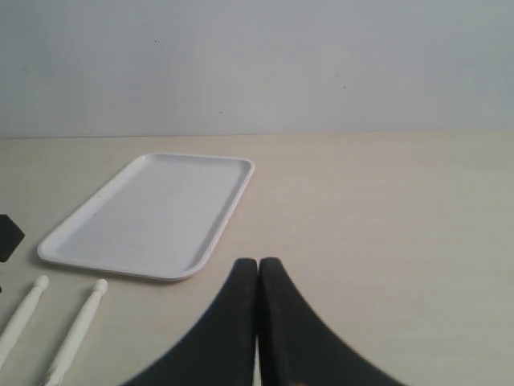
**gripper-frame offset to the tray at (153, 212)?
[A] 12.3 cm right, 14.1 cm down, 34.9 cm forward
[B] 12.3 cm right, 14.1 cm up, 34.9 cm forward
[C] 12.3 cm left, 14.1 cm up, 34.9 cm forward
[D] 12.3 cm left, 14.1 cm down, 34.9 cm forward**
D

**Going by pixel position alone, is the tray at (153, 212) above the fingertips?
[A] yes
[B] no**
A

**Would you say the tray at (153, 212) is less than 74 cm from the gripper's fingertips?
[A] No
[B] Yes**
B

